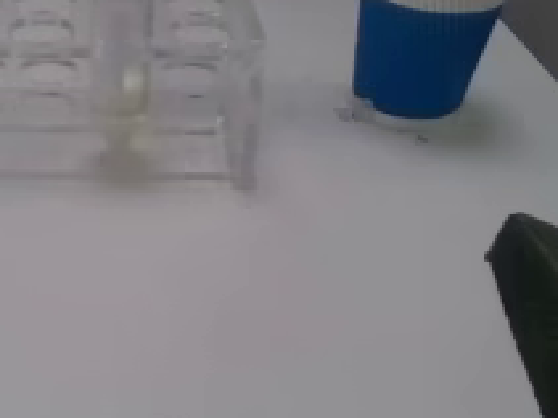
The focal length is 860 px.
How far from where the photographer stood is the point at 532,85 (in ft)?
1.802

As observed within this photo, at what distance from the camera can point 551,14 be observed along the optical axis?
67.10 inches

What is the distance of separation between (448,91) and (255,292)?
7.07 inches

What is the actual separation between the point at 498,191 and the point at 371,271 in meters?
0.098

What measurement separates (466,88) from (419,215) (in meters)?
0.105

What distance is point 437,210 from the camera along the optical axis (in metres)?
0.426

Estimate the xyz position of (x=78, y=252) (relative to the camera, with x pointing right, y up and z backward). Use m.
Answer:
(-0.087, -0.019, -0.362)

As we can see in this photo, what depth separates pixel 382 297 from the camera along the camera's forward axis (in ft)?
1.201

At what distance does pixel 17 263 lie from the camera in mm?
352

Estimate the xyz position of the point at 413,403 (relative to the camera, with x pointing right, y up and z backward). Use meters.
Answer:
(0.047, -0.070, -0.320)

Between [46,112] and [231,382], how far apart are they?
170 mm

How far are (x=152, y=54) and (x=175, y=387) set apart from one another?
0.528ft

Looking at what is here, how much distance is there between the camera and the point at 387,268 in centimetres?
38.3

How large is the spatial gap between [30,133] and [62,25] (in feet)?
0.180

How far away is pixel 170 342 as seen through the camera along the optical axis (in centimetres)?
32.6

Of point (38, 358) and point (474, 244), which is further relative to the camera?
point (474, 244)

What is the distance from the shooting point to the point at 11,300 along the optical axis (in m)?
0.331

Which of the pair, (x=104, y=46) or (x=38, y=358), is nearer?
(x=38, y=358)

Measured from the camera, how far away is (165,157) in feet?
1.400

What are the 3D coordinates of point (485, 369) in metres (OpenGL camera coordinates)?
(0.075, -0.060, -0.340)
